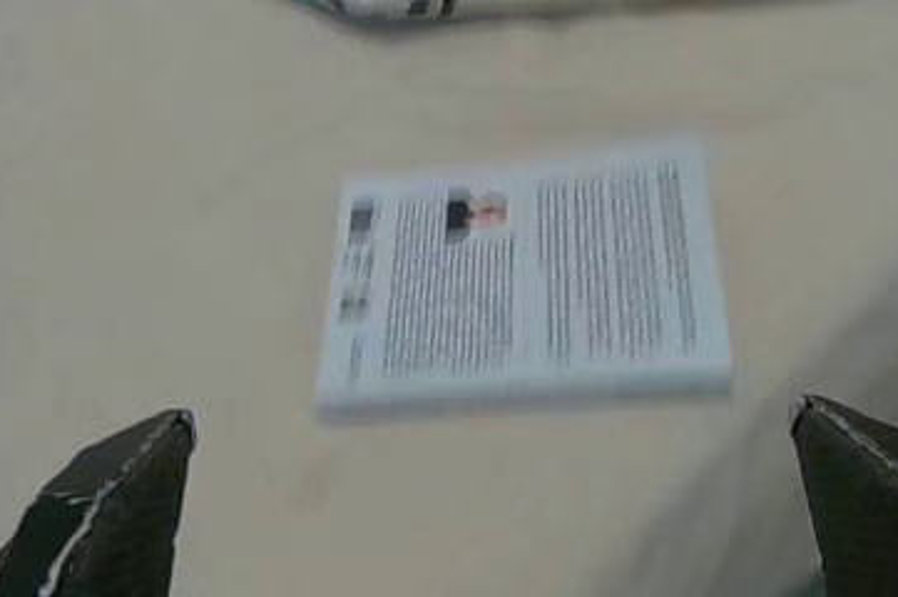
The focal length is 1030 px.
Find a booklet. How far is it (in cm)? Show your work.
Location: (526, 279)
Edge pixels: (332, 287), (717, 264)
Apparent span = sqrt((717 - 332)**2 + (287 - 264)**2) = 386 px
Real span ~ 19.8 cm
Distance = focal length * real span / apparent span = 1030 * 19.8 / 386 = 52.8 cm
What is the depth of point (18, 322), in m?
0.606
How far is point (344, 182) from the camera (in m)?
0.635
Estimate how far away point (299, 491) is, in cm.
48.8
